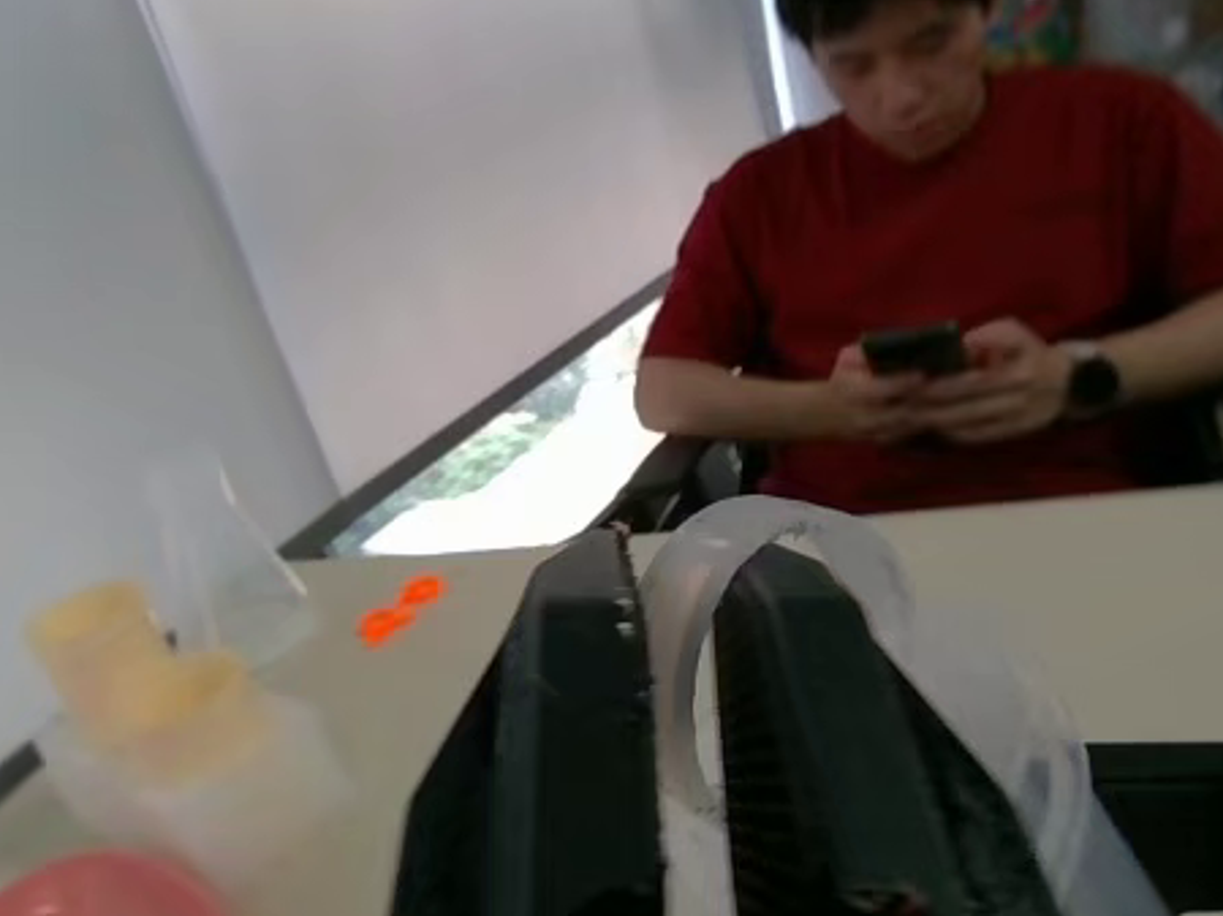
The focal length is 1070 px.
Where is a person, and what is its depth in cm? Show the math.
Position in the image: (977, 235)
Opposite edges: (731, 440), (1125, 69)
Size in the image = sqrt((1125 - 731)**2 + (440 - 69)**2) = 541 px
Real size ~ 51.0 cm
Depth = focal length * real size / size in the image = 1070 * 51.0 / 541 = 100.9 cm
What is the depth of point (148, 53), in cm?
86.3
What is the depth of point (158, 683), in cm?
46.3
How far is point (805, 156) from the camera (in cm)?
107.6
